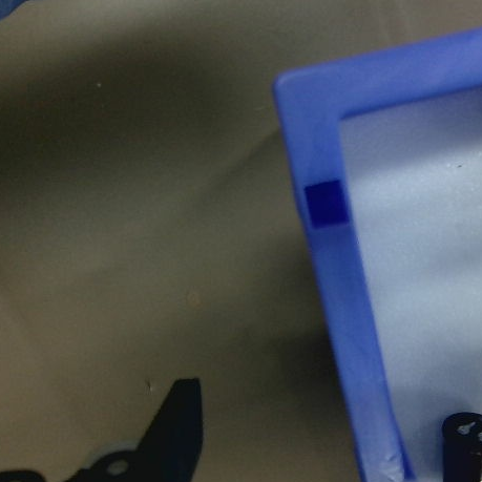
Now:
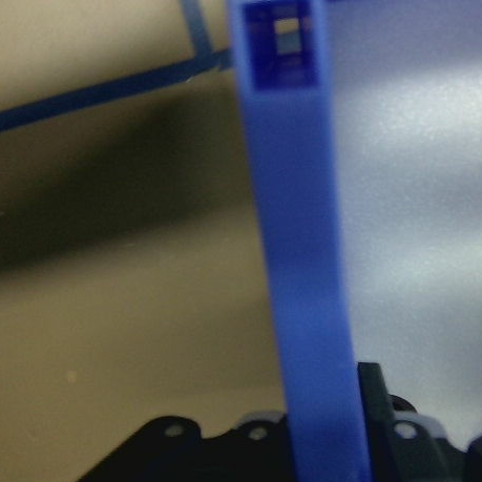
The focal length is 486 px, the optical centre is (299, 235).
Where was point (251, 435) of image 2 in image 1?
on the gripper
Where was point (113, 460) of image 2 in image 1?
on the gripper
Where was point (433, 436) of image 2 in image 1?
on the gripper
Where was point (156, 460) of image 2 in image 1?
on the gripper
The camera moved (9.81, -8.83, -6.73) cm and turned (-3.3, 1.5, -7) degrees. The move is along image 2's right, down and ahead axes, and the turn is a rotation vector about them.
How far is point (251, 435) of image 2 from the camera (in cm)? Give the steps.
Same point in image 1: it moves with the camera, so can't triangulate
Depth ≈ 11.2 cm
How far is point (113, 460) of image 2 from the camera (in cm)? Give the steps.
Same point in image 1: it moves with the camera, so can't triangulate
Depth ≈ 10.2 cm
